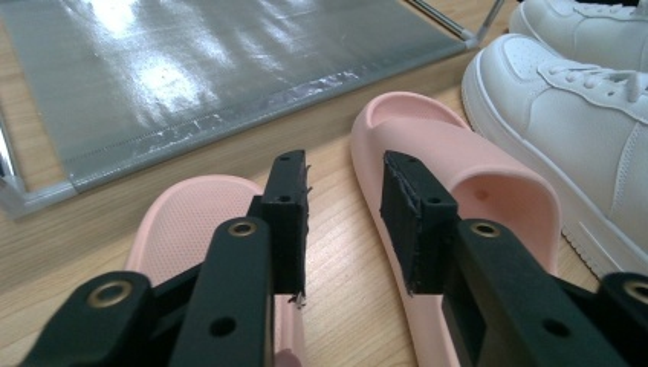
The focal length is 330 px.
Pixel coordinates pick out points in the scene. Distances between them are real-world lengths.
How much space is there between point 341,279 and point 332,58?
0.772 ft

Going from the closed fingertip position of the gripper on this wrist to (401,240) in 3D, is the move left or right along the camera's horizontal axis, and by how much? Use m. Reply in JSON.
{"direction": "right", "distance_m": 0.017}

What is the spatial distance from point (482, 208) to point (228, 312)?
22.3 cm

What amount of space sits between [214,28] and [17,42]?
0.543 ft

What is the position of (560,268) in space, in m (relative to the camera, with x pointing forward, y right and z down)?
(0.239, 0.172, 0.062)

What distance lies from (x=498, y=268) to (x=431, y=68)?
355 millimetres

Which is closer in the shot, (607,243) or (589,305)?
(589,305)

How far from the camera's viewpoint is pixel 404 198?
0.296 feet

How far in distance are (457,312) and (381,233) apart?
147 mm

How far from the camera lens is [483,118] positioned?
12.01 inches

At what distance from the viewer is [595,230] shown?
23.2 centimetres

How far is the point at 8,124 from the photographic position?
232mm

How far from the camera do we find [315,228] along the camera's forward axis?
226mm

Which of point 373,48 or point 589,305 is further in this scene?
point 373,48

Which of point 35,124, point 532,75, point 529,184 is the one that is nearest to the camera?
point 529,184

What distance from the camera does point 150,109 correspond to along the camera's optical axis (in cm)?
26.3

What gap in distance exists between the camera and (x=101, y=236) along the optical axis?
0.650 ft

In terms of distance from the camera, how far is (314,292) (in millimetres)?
200

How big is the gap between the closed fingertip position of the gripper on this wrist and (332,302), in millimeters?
118

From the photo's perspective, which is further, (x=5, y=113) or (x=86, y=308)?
(x=5, y=113)

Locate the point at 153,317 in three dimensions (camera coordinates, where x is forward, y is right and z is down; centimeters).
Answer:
(6.2, -3.2, 2.5)

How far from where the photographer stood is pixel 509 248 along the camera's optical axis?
6.8cm

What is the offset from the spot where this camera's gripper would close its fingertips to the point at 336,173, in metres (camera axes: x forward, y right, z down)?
(0.150, 0.005, -0.003)

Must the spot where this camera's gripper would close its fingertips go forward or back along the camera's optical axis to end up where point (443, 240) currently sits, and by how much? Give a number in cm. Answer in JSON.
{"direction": "back", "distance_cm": 2.6}

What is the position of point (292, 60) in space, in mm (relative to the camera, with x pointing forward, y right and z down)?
(333, -32, -124)

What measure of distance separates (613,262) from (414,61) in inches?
10.02

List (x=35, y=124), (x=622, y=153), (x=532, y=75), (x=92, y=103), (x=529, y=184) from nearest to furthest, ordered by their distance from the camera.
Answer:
(x=529, y=184)
(x=622, y=153)
(x=35, y=124)
(x=92, y=103)
(x=532, y=75)
